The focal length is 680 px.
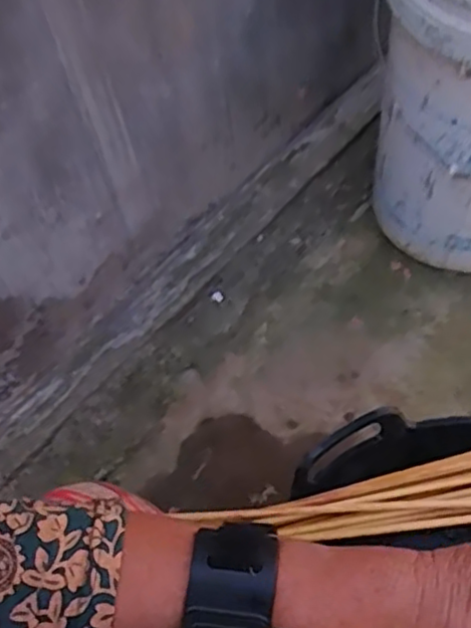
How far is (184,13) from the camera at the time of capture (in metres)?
0.81

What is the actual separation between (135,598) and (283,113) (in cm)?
88.6

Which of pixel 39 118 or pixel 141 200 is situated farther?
pixel 141 200

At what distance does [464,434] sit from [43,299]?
0.49m

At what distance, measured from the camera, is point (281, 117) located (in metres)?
1.05

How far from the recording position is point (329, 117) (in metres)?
1.12

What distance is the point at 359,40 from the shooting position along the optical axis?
1.11m

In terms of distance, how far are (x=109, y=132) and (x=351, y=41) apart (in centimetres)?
48.6

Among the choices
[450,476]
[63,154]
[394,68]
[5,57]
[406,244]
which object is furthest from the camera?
[406,244]

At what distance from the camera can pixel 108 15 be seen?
71.8 cm

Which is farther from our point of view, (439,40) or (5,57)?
(439,40)

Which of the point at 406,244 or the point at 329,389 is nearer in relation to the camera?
the point at 329,389

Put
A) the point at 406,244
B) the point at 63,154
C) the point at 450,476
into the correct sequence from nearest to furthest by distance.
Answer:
the point at 450,476 → the point at 63,154 → the point at 406,244

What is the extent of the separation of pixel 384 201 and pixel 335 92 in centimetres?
21.5

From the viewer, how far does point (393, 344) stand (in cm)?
93.3

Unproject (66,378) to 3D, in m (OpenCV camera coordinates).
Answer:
(-0.214, 0.086, 0.866)

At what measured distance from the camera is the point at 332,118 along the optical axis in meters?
1.12

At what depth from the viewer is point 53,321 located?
0.84m

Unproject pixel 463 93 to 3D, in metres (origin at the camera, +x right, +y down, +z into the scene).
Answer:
(0.240, -0.220, 0.783)

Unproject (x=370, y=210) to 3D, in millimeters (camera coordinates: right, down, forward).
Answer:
(201, -143, 1071)

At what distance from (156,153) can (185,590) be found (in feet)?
2.17

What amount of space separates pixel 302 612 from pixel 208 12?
732 millimetres

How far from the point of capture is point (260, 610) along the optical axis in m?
0.26
